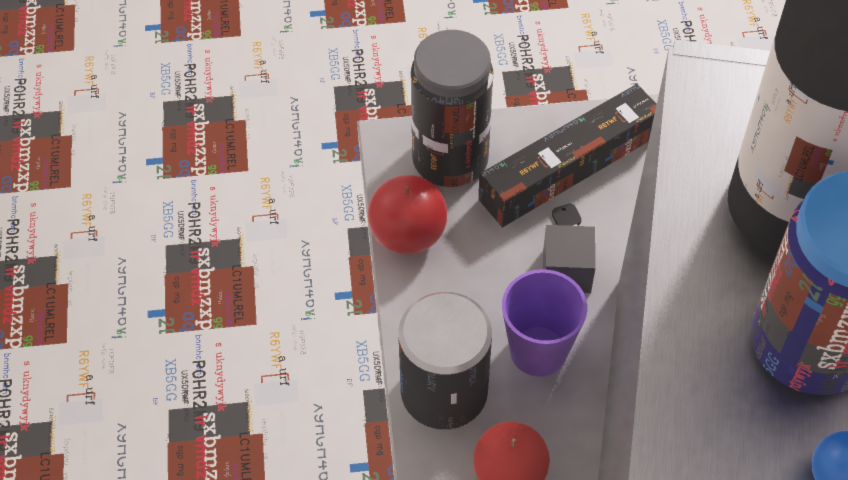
**need distance the key seen at column 566, row 215 to the box seen at column 567, row 155
A: 0.10 m
B: 0.06 m**
B

**Verify: point column 514, row 90 has smaller depth from the camera than the key seen at column 566, row 215.
A: Yes
B: No**
B

**How far from the camera would you say the block seen at column 571, row 253 is?
A: 1.27 m
B: 2.64 m
C: 5.50 m**
A

**Could you check if the jar seen at column 451, row 107 is closer to the camera than 2 m?
A: Yes
B: No**
A

**When you look at this photo, can you tell me which of the two, point column 438, row 378 or the box seen at column 567, row 155, is positioned farther away from the camera that took it?
A: point column 438, row 378
B: the box seen at column 567, row 155**
B

**Which one is less deep in the scene, point column 735, row 116 or point column 595, row 158?
A: point column 735, row 116
B: point column 595, row 158**
A

**Determine whether point column 507, row 173 is positioned at a distance of less than 2.7 m from the camera.
A: Yes
B: No**
A

